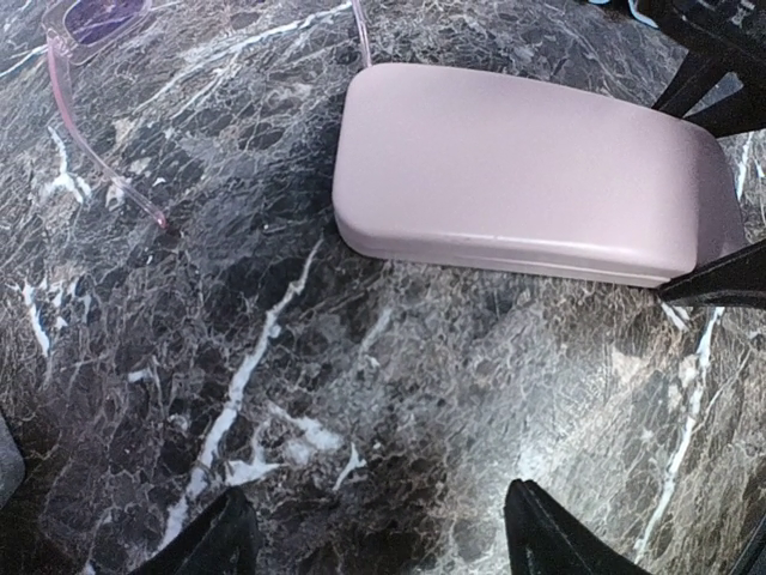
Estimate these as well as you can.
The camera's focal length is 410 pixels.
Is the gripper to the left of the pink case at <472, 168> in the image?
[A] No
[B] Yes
[B]
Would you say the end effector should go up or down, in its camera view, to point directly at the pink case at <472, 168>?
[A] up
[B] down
[A]
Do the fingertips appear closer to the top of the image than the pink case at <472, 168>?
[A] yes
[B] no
[B]
